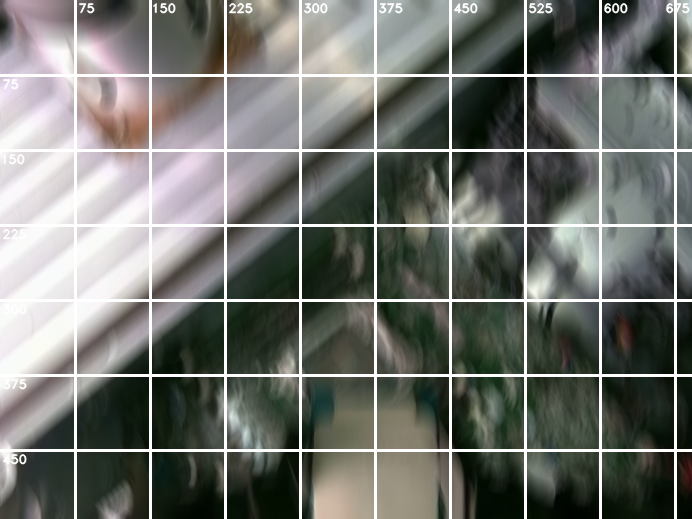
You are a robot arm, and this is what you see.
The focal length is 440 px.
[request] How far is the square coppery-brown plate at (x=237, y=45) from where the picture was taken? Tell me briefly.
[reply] Somewhere near 372 millimeters.
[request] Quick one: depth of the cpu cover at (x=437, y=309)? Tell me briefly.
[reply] 339 millimeters.
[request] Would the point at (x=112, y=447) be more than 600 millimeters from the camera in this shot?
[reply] Nope
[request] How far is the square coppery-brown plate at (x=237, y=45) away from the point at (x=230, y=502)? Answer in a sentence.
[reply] That's roughly 368 millimeters.
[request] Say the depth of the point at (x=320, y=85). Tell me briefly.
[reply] Looks like 380 millimeters.
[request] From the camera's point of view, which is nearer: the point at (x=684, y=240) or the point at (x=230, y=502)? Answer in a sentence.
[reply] It's the point at (x=230, y=502).
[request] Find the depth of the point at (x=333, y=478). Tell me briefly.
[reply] 141 millimeters or so.
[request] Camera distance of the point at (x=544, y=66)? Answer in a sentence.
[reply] The depth is 275 millimeters.
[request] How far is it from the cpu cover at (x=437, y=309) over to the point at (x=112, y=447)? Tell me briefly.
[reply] Looks like 242 millimeters.
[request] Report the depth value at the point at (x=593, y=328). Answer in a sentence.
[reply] It's about 348 millimeters away.
